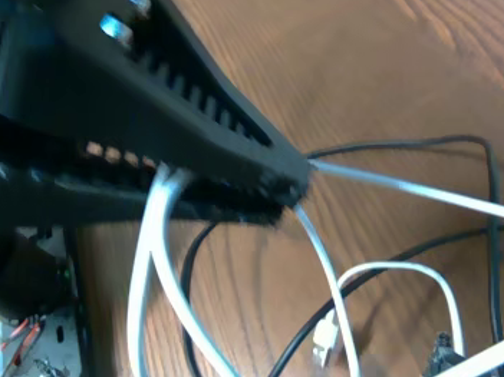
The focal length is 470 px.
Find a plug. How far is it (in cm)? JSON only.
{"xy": [326, 336], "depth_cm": 31.0}
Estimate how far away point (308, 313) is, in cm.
32.6
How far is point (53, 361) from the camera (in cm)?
34.8
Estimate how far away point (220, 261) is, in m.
0.377
